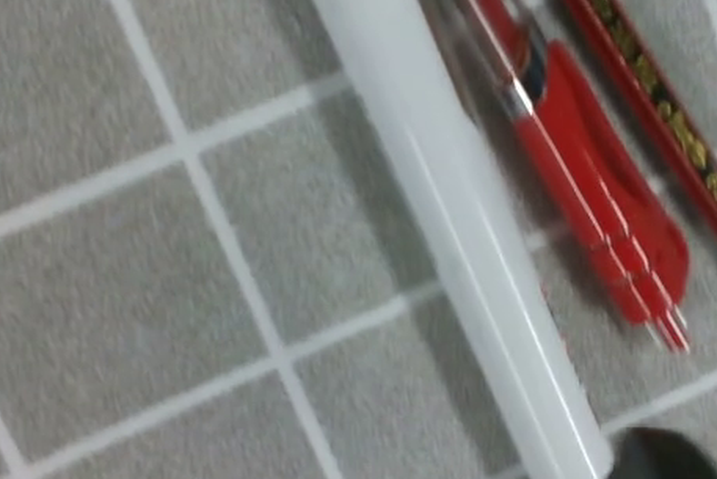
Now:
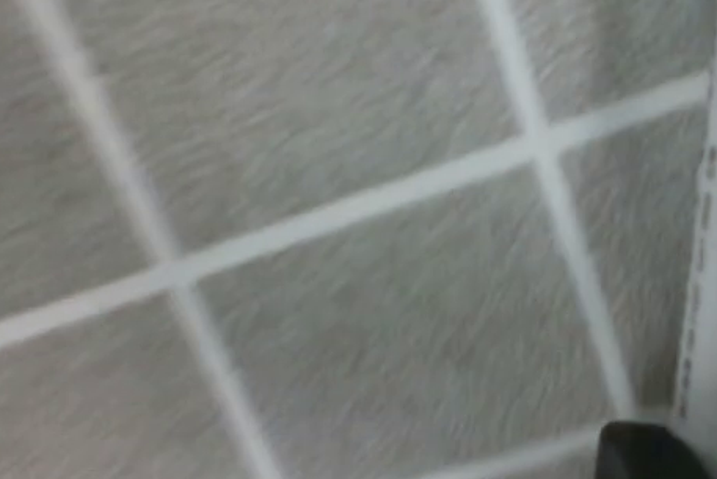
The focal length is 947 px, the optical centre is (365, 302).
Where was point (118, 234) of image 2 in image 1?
out of view
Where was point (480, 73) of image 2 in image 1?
[130, 97]
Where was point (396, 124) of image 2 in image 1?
[68, 140]
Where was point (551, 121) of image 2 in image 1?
[190, 133]
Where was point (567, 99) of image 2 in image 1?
[199, 116]
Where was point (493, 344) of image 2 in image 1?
[171, 312]
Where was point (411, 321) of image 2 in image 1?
[101, 298]
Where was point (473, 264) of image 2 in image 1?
[145, 248]
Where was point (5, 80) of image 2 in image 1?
out of view
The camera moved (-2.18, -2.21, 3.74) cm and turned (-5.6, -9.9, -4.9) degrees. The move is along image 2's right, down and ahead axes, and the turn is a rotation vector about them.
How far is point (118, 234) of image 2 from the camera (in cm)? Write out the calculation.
Same point in image 1: out of view, so can't triangulate
Estimated depth ≈ 12.5 cm
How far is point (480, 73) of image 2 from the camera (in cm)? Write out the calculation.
Same point in image 1: (130, 97)
Lens distortion: small
Without the rotation = (130, 97) rotated by (5.6, 9.9, 4.9) degrees = (316, -8)
Parallax in x = 316 − 480 = -164 px
Pixels from centre = 316 − 365 = -49 px
Depth = (focal length × move right − pixels from centre × move ahead) / parallax = (947 × (-2.18) − (-49) × 3.74) / (-164) = (-2064.46 − (-183.26)) / (-164) = -1881.2 / (-164) = 11.5 cm
